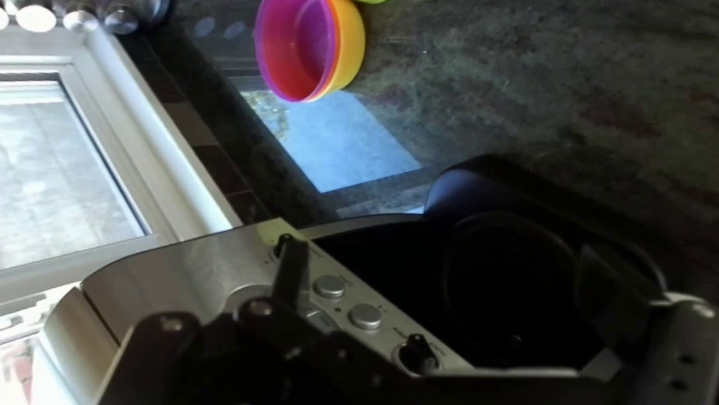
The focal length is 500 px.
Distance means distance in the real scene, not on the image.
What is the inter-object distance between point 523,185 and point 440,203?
0.233 ft

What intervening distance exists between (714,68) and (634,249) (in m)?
0.123

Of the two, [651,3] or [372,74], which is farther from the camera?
[372,74]

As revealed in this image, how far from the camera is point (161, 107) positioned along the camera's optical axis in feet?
2.452

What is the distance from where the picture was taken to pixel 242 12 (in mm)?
669

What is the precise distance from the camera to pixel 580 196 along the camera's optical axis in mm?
385

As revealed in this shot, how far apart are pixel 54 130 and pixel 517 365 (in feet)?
2.475

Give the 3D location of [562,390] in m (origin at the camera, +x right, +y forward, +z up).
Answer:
(0.037, 0.092, -0.035)

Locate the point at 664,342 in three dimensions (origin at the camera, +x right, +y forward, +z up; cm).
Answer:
(5.9, 9.8, -2.7)

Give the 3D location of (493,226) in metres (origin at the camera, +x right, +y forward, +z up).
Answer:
(0.104, 0.391, -0.019)

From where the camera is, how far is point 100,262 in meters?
0.591

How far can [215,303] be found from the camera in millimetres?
199

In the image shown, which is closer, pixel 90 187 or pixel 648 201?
pixel 648 201

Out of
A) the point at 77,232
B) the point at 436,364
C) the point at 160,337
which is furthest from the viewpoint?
the point at 77,232

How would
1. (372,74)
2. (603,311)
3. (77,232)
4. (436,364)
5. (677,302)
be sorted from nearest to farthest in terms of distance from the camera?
(677,302), (603,311), (436,364), (372,74), (77,232)

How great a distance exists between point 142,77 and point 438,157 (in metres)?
0.538

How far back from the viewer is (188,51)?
79.5cm

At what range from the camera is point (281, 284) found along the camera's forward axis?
128 millimetres

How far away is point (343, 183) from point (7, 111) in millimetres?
574

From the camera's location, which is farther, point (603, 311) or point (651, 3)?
point (651, 3)

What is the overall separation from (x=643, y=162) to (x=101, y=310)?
353mm

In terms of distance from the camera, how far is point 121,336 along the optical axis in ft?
0.614

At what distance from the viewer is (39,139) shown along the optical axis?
75.3cm
